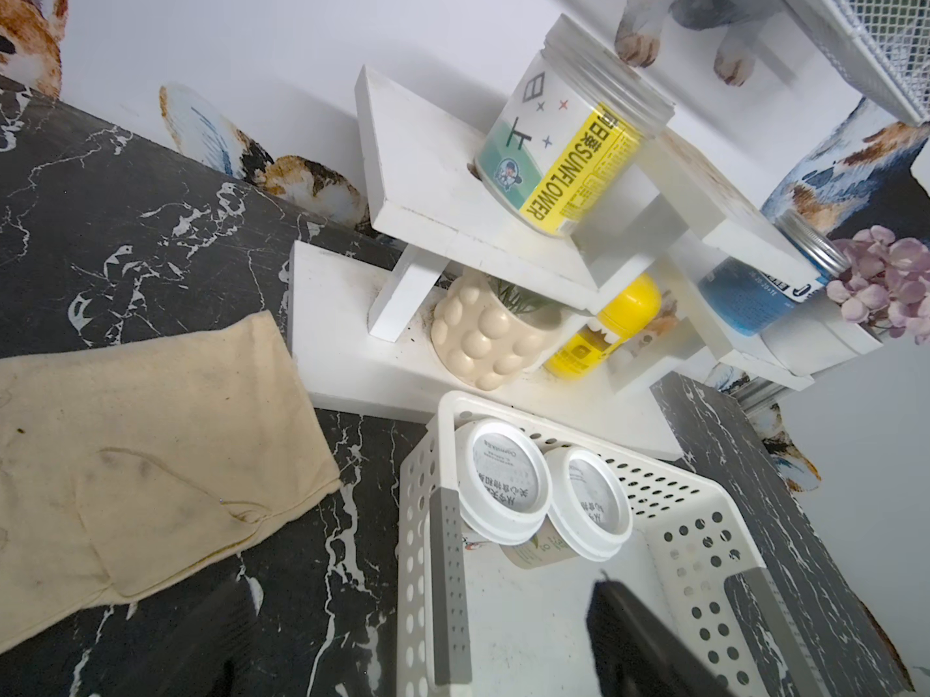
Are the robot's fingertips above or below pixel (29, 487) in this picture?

Below.

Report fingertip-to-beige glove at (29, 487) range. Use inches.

8.0 inches.

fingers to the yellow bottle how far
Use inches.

14.9 inches.

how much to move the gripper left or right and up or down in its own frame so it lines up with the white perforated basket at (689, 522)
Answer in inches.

Right by 9.3 inches, then down by 8.4 inches.

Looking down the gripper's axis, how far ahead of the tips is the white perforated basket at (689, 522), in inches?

8.8 inches.

